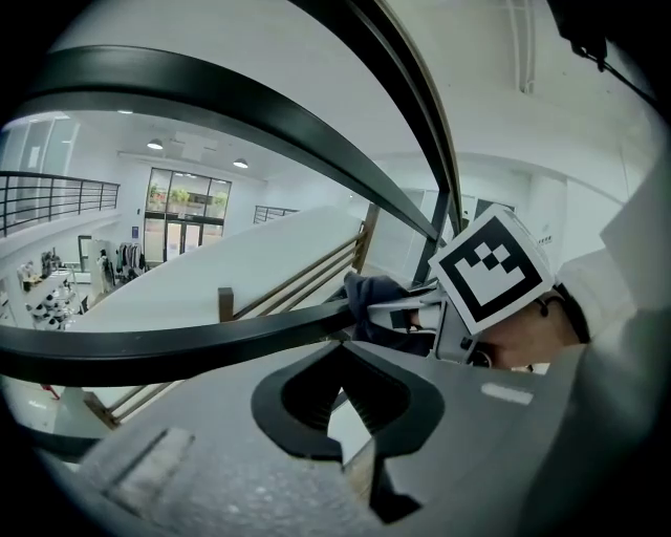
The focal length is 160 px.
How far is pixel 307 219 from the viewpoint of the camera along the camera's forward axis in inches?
71.20

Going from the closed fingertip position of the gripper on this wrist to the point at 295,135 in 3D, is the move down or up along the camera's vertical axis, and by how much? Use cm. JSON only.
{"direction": "up", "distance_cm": 15.2}

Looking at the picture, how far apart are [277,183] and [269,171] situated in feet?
2.994

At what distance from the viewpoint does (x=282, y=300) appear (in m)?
1.842

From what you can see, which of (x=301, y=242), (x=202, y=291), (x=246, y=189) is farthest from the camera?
(x=246, y=189)

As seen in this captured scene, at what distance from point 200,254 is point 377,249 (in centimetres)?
416.5

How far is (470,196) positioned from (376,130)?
249.2 cm

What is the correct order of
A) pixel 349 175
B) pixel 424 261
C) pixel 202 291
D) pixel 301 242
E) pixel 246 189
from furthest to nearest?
pixel 246 189
pixel 301 242
pixel 202 291
pixel 424 261
pixel 349 175

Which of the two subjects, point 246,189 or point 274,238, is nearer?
point 274,238

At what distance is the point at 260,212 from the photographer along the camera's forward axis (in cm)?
614.9

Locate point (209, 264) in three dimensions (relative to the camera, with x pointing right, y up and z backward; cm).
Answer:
(-116.4, -0.3, -121.1)

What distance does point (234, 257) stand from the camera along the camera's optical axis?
1.358 meters

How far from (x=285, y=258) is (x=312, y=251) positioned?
37.6 centimetres

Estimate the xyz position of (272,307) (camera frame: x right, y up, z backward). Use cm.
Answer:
(-77.6, -51.3, -176.5)

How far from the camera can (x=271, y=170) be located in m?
5.520

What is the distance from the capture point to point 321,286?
2.225m

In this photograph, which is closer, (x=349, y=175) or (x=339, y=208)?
(x=349, y=175)

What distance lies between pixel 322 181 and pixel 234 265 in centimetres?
306.4

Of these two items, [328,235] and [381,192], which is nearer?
[381,192]

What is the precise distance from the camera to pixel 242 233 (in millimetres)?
1358

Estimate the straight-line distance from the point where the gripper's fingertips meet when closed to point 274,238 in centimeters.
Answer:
166.0

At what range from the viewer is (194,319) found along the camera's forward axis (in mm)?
1195

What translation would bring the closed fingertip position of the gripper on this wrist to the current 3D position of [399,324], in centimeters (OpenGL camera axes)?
(6.0, -1.2, -5.0)

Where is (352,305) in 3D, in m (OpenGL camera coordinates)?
(0.021, -0.058, -0.219)

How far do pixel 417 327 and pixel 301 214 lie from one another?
1782 mm

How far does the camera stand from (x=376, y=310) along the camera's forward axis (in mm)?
190

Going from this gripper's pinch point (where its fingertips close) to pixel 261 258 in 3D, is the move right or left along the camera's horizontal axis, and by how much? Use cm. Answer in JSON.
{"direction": "left", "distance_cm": 79.7}
